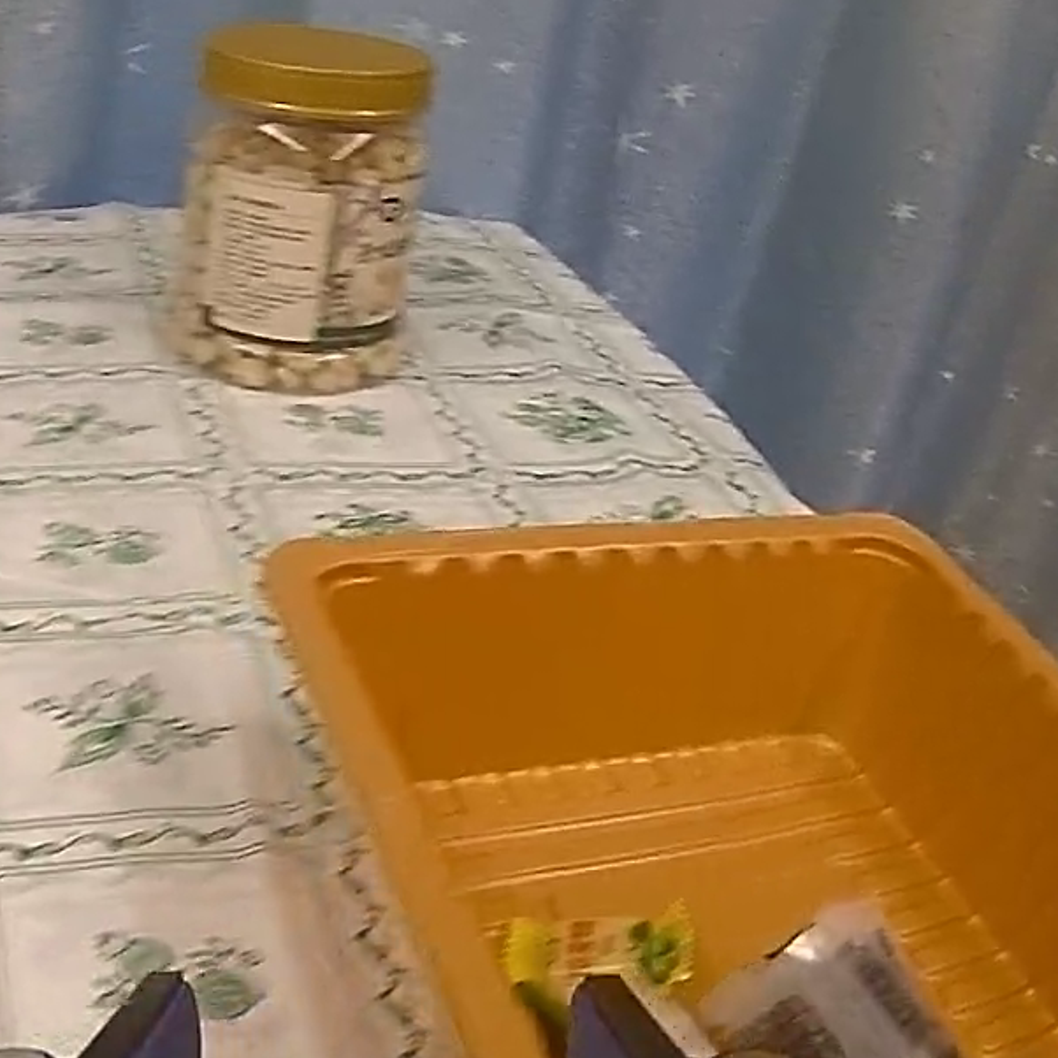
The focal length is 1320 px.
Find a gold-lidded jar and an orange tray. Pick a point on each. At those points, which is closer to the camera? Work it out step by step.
Gold-lidded jar: pixel (301, 194), depth ~ 48.2 cm
Orange tray: pixel (751, 724), depth ~ 38.8 cm
Compare the depths: 38.8 < 48.2
Closer to the camera: orange tray
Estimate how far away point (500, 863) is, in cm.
33.7
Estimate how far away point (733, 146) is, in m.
0.865
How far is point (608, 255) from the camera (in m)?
0.906
